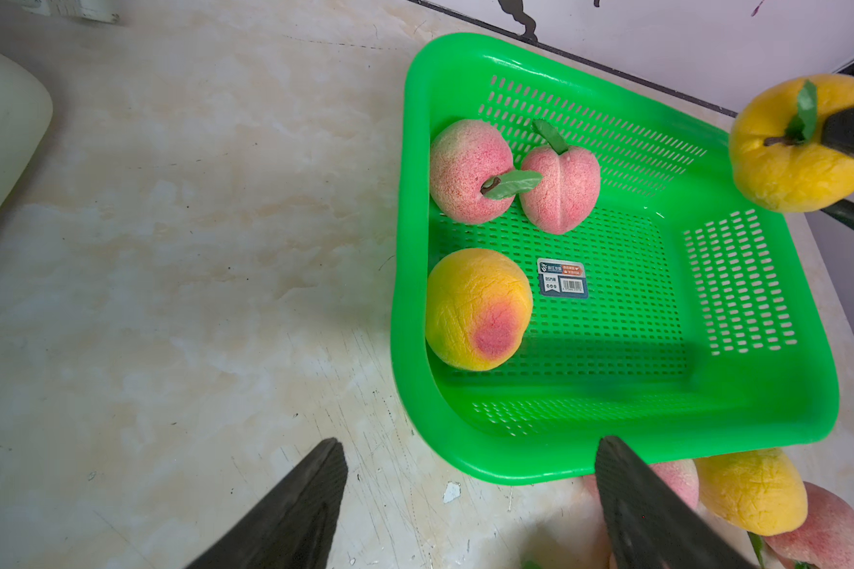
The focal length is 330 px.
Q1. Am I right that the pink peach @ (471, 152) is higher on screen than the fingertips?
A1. yes

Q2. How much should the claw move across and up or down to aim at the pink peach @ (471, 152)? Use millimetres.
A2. 4 millimetres right and 57 millimetres up

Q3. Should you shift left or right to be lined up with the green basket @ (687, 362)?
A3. right

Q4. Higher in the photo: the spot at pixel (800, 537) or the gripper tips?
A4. the gripper tips

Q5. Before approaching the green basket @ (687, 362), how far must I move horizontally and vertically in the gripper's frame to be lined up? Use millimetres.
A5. 234 millimetres right and 144 millimetres down

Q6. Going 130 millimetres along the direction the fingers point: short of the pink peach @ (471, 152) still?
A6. yes

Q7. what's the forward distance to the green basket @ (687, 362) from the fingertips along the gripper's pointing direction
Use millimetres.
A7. 203 millimetres

